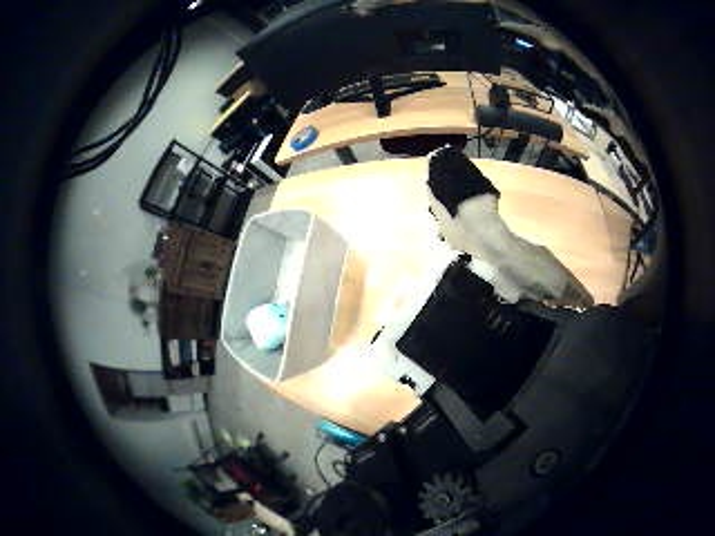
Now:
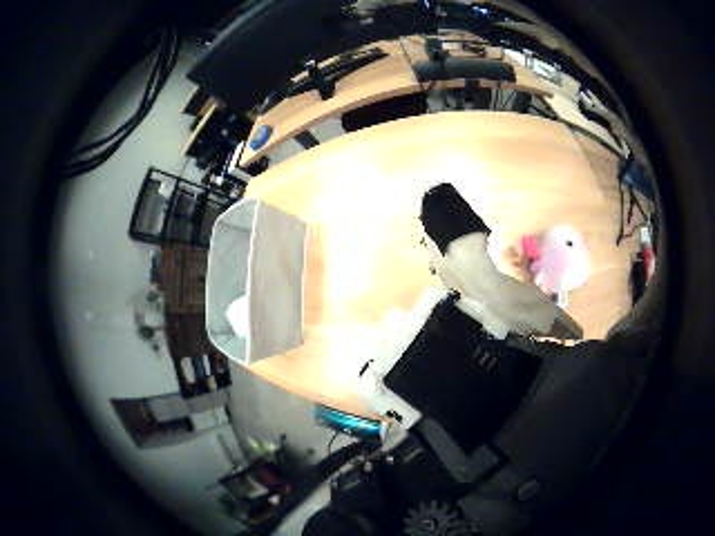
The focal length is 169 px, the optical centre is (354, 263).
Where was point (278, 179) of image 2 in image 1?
[316, 187]
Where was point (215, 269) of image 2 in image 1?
[241, 269]
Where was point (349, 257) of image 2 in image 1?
[390, 286]
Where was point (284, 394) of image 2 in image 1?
[271, 394]
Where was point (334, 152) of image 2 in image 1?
[382, 175]
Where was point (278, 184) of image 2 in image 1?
[316, 192]
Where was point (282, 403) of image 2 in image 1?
[267, 402]
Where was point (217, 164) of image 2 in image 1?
[241, 151]
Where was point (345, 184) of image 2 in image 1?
[392, 211]
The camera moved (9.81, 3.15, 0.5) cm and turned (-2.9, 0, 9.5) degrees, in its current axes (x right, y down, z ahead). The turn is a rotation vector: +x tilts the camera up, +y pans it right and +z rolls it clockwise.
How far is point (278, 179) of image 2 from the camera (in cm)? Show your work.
In image 1: (316, 187)
Lens distortion: too large to triangulate
Depth ≈ 53.8 cm
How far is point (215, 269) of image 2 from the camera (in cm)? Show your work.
In image 1: (241, 269)
Lens distortion: too large to triangulate
Depth ≈ 39.4 cm
